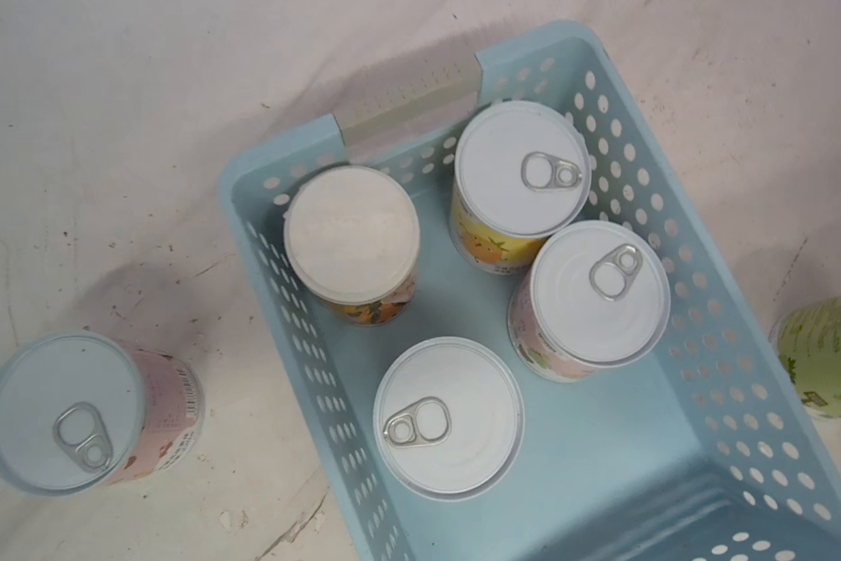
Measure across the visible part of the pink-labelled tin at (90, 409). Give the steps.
Real size ≈ 7.2 cm
Endpoints: (73, 332), (107, 483)
Apparent size = √((107 − 73)² + (483 − 332)²) = 155 px
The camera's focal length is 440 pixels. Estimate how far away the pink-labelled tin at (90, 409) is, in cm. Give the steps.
Depth = focal length × real size ÷ apparent size = 440 × 7.2 ÷ 155 = 20.4 cm
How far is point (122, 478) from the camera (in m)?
0.22
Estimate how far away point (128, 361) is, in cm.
21.9
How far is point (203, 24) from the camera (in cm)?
31.4
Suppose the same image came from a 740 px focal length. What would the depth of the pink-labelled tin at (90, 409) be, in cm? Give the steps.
Depth = focal length × real size ÷ apparent size = 740 × 7.2 ÷ 155 = 34.4 cm
